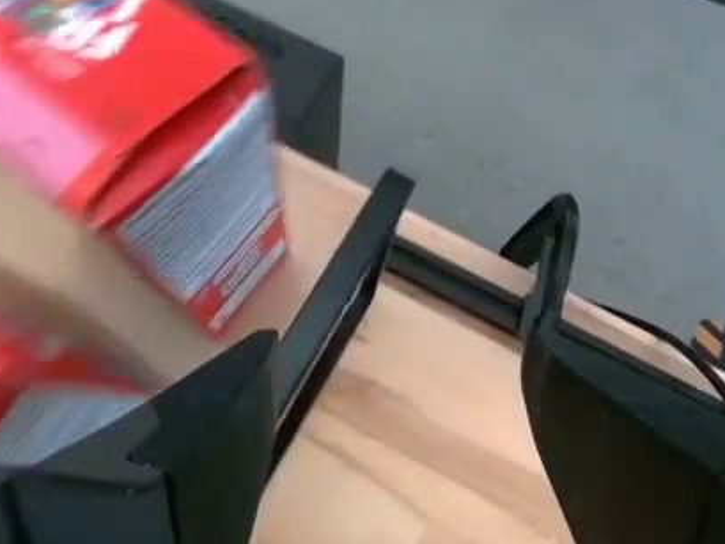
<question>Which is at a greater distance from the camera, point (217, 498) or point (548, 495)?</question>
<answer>point (548, 495)</answer>
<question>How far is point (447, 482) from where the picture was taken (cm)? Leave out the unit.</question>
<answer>34.1</answer>
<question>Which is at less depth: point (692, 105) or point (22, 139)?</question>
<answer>point (22, 139)</answer>
